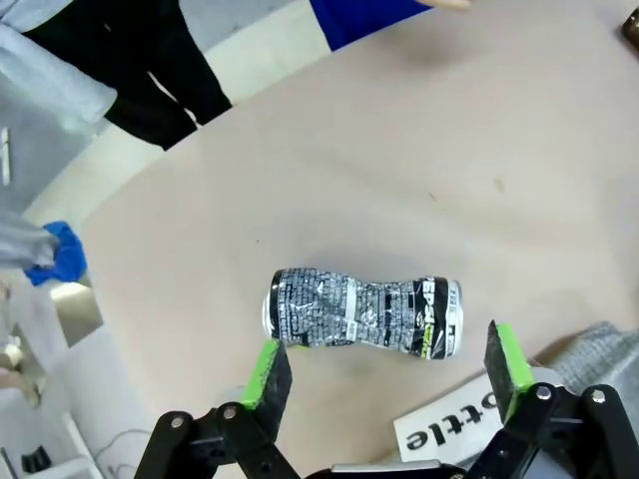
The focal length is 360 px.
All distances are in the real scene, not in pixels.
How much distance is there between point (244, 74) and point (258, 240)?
135.6cm

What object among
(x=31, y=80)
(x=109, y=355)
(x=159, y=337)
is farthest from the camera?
(x=109, y=355)

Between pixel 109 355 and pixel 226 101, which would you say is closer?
pixel 226 101

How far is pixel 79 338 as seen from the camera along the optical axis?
1.335 meters

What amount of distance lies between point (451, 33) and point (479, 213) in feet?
0.616

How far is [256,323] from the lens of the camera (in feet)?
0.943

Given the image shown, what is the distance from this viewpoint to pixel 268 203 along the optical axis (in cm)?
30.2

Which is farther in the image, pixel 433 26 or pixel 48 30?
pixel 48 30

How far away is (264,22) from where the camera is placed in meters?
1.456

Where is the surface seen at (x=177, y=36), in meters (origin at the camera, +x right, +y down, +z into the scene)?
(-0.314, -0.461, 0.665)

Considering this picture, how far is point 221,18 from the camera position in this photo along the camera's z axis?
1.500m

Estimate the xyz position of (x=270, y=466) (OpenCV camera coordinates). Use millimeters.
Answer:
(-12, 53, 75)

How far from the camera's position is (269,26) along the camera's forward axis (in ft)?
4.747

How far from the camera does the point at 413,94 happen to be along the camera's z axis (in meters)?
0.297

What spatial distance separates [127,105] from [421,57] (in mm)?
623

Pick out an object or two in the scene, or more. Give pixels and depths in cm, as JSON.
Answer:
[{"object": "bench", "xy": [399, 150], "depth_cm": 29.1}, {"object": "silver can", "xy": [359, 311], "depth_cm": 23.3}]

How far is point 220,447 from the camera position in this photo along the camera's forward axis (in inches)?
3.56

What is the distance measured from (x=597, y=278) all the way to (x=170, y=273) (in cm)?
37.8
